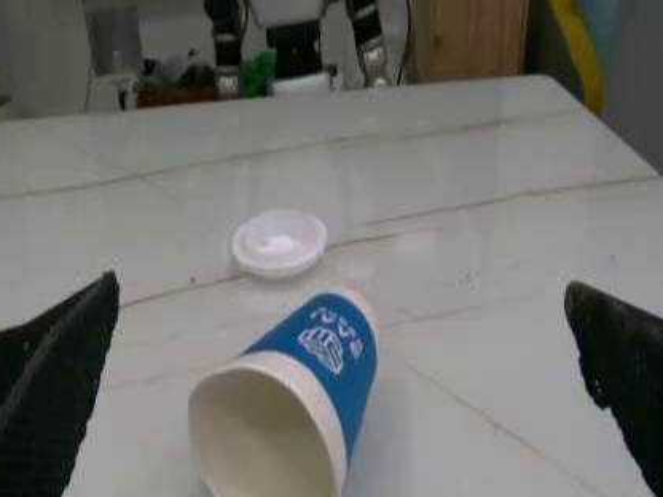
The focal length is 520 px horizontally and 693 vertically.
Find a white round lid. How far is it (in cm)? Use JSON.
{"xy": [281, 239], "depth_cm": 54.2}
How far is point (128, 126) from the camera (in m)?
0.913
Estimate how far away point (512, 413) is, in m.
0.333
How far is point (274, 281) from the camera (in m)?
0.484
